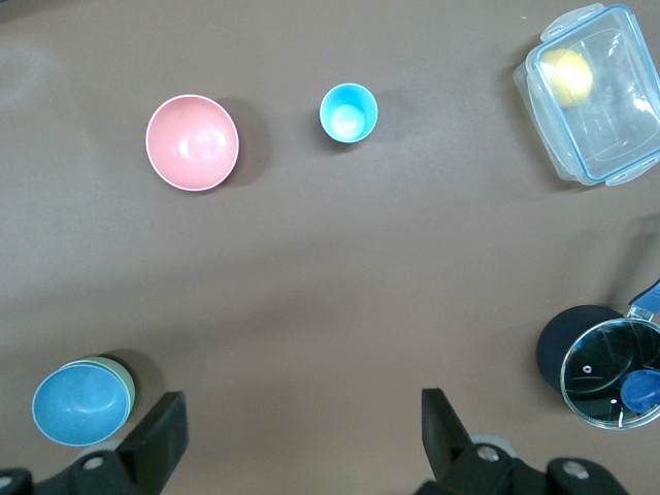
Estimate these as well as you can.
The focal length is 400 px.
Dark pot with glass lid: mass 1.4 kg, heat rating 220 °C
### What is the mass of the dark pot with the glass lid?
1.4 kg

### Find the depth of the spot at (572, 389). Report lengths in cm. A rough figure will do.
It's 59 cm away.

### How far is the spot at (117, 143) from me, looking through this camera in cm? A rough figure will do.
63 cm, roughly.

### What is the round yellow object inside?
It is inside the clear plastic container with the light blue rim.

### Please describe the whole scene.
Several pieces of kitchenware are spread out on a plain greyish-brown surface, including a pink bowl, a small blue cup, stacked bowls, a clear lidded container and a dark pot with a glass lid. Two black gripper fingers reach in from the bottom edge.

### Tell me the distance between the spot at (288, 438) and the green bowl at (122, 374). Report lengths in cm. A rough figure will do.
It comes to 30 cm.

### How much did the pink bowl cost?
The photo can't show what the pink bowl cost, so I can't tell.

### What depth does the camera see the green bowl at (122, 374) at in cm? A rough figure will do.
Roughly 65 cm from the viewpoint.

